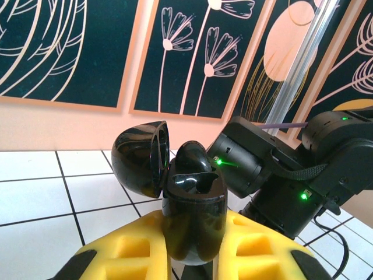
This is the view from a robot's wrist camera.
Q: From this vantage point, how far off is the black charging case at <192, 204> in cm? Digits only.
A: 6.2
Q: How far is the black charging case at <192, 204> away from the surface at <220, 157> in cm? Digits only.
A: 16.6
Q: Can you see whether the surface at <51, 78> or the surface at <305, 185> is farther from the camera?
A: surface at <51, 78>
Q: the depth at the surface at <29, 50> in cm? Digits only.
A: 39.8
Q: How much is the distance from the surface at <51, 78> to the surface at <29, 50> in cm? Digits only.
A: 5.6
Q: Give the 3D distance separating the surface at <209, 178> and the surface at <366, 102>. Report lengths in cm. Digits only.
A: 82.4
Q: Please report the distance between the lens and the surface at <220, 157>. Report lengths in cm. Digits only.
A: 22.5
